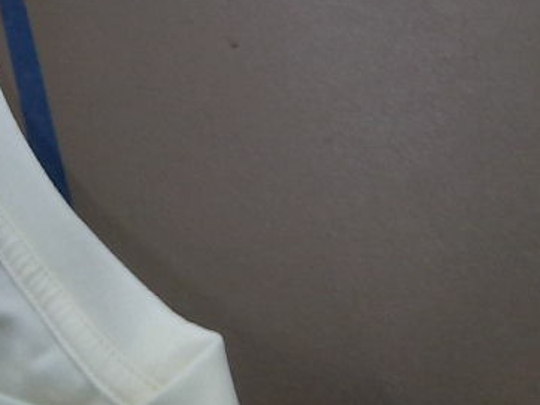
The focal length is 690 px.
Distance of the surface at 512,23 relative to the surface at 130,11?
Approximately 5.2 inches
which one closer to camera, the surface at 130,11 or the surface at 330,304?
The surface at 330,304
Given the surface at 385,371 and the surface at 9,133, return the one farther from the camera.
The surface at 9,133
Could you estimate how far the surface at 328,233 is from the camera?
Approximately 8.3 inches
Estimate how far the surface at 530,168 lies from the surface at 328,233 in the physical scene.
Approximately 2.5 inches
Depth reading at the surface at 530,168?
Approximately 8.4 inches
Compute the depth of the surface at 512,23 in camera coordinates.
Approximately 9.2 inches
